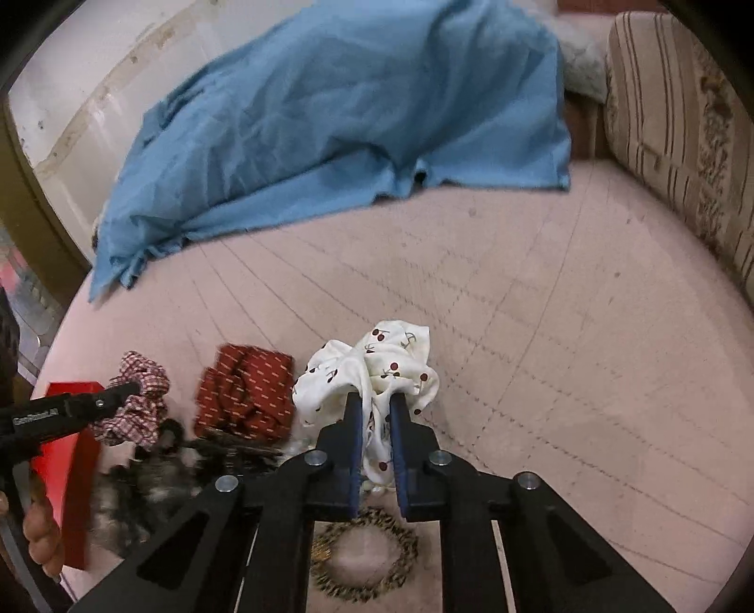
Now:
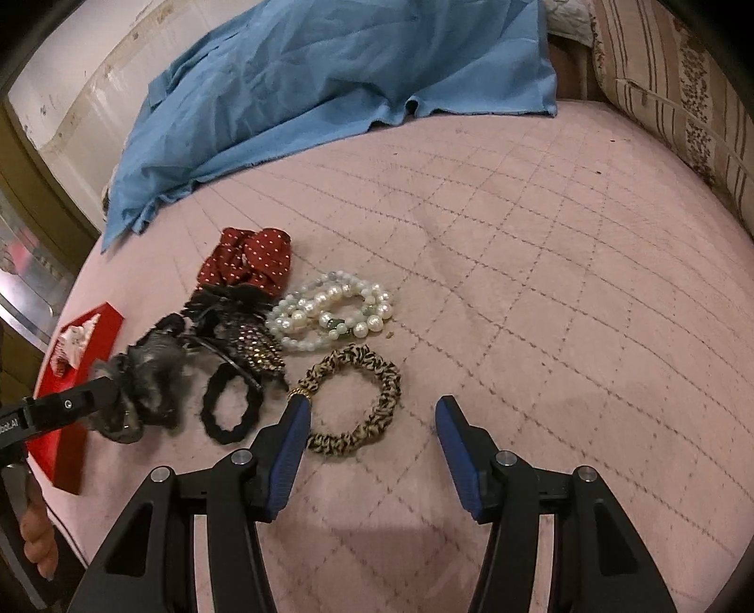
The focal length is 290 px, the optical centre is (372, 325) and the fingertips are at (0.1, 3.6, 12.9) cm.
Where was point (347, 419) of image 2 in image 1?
[366, 571]
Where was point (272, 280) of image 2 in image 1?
[279, 421]
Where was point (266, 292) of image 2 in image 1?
[274, 436]
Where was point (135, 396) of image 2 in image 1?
[148, 526]
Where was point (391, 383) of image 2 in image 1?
[409, 548]
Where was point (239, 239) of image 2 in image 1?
[238, 362]
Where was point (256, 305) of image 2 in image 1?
[265, 455]
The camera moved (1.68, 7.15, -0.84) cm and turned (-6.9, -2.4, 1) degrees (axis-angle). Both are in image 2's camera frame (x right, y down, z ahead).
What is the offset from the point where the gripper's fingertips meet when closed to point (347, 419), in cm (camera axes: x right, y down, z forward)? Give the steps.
In image 1: (366, 571)
Lens distortion: too large to triangulate
Depth by eye ≈ 13.8 cm
Right of the camera ≈ -1.3 cm
Down from the camera ≈ 4.7 cm
From the fingertips = (right, down, depth) - fingertips = (-1.3, 4.7, 13.8) - (0.1, 3.6, 12.9) = (-1.4, 1.1, 0.9) cm
Between the fingers? maybe
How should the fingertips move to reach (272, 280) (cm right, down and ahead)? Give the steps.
In image 1: (279, 421)
Lens distortion: too large to triangulate
Depth by eye ≈ 18.7 cm
Right of the camera ≈ -6.8 cm
Down from the camera ≈ -3.0 cm
From the fingertips = (right, down, depth) - fingertips = (-6.8, -3.0, 18.7) - (0.1, 3.6, 12.9) = (-6.9, -6.6, 5.8) cm
Between the fingers? no
